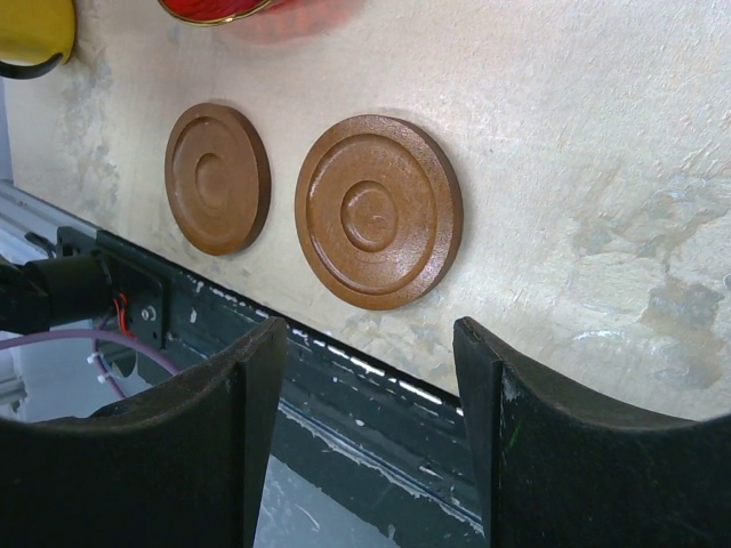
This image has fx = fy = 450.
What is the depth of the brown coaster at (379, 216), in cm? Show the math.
Real size ≈ 10.6 cm
Edges: (379, 117), (379, 308)
Size in the image = 308 - 117 = 191 px
Depth = focal length * real size / size in the image = 450 * 10.6 / 191 = 25.0 cm
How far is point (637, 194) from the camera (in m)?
0.188
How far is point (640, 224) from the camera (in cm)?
19.0
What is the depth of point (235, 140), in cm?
30.7
